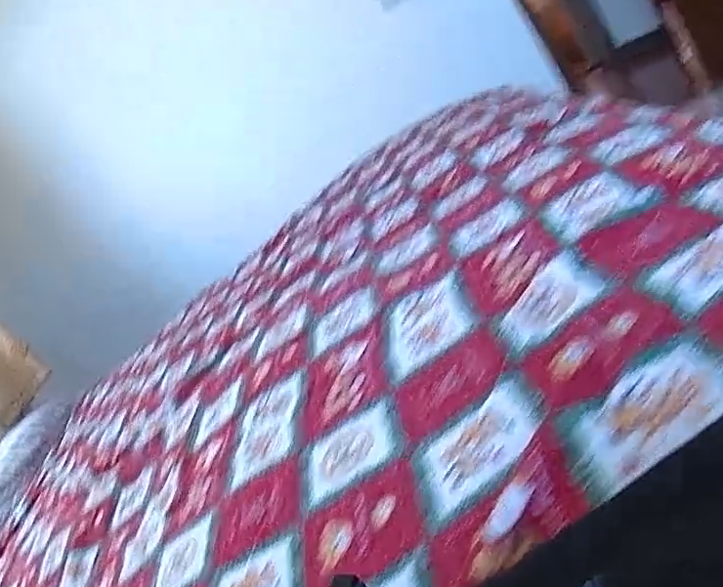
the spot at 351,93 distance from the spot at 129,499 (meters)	1.95
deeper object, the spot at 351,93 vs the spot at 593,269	spot at 351,93
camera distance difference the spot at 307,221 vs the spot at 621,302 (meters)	1.09
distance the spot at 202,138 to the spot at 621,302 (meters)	2.25
